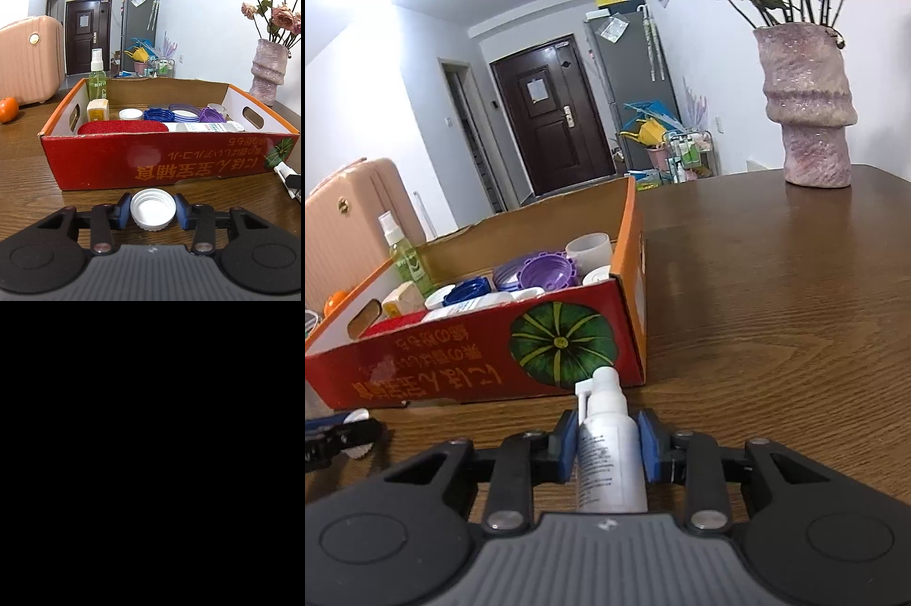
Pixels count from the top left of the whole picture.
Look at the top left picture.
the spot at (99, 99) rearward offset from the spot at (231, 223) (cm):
20
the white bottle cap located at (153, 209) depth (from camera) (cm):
15
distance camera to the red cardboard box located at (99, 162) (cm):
15
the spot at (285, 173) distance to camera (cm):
19
